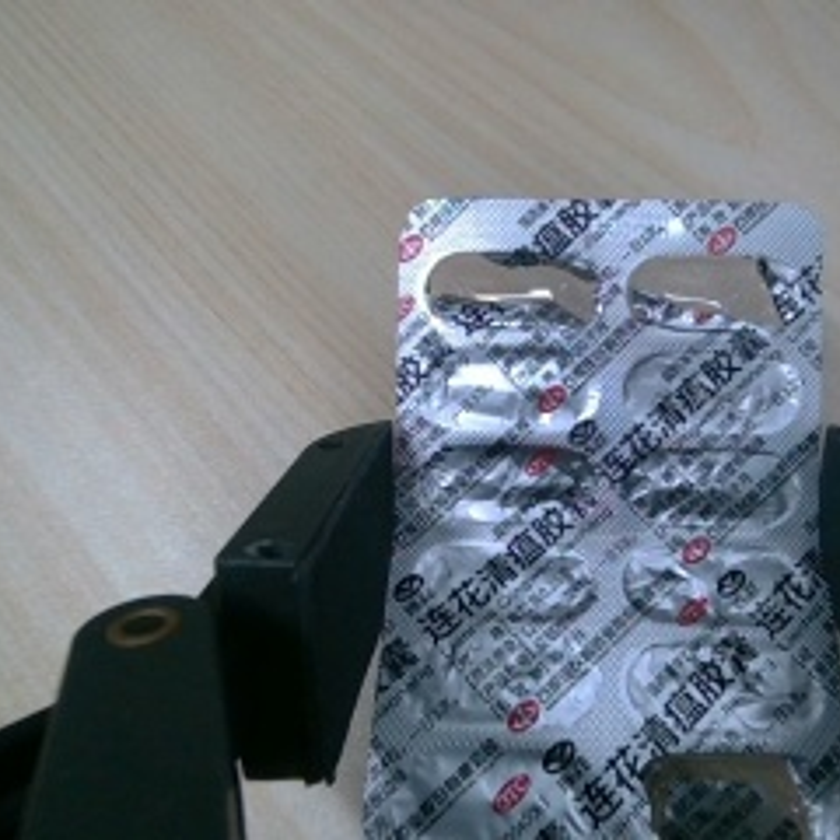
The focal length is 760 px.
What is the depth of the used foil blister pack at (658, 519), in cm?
8.6
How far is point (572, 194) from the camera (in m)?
0.138
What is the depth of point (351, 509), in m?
0.073
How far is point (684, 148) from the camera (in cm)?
14.0
